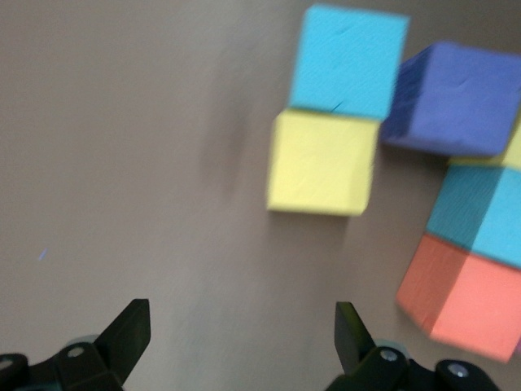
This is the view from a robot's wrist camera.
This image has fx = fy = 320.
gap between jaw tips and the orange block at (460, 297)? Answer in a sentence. The orange block at (460, 297) lies roughly 148 millimeters from the fingertips.
